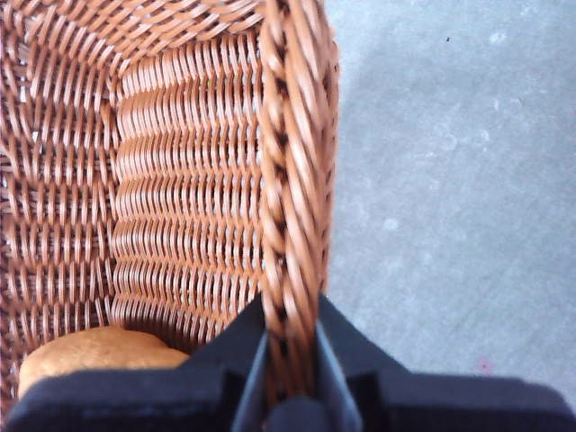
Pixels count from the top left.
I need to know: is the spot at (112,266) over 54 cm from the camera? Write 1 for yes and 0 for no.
0

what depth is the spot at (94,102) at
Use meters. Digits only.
0.245

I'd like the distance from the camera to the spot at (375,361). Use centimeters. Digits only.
8.4

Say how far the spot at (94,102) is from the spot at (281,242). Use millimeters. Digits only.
199

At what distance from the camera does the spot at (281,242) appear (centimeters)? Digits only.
10.2

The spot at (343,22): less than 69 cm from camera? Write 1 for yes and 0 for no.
1

